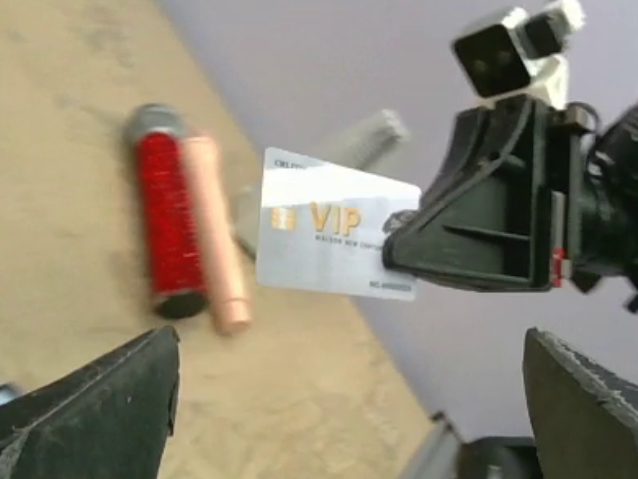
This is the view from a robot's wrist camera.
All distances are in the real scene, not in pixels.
- distance between the point at <583, 474> and the point at <434, 461>: 666 mm
- depth to the point at <571, 26>: 341 mm
- the point at <583, 474> camera range: 101 mm
